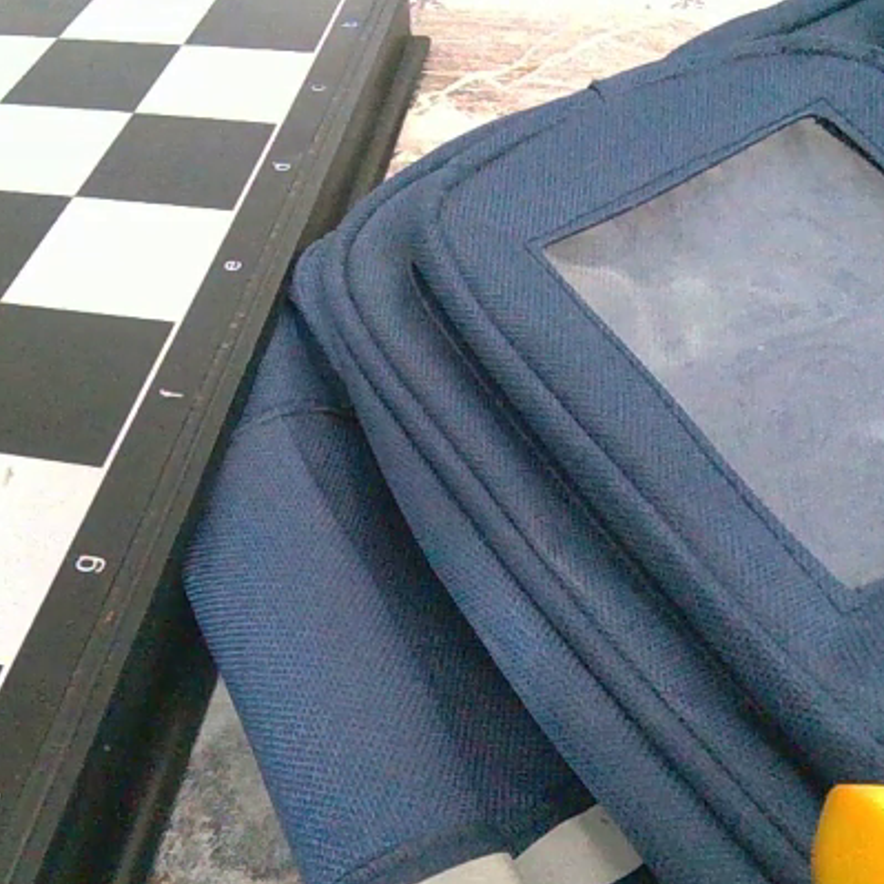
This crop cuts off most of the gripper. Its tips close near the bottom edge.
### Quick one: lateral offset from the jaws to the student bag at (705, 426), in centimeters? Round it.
right by 5 cm

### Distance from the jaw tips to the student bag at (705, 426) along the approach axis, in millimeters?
62 mm

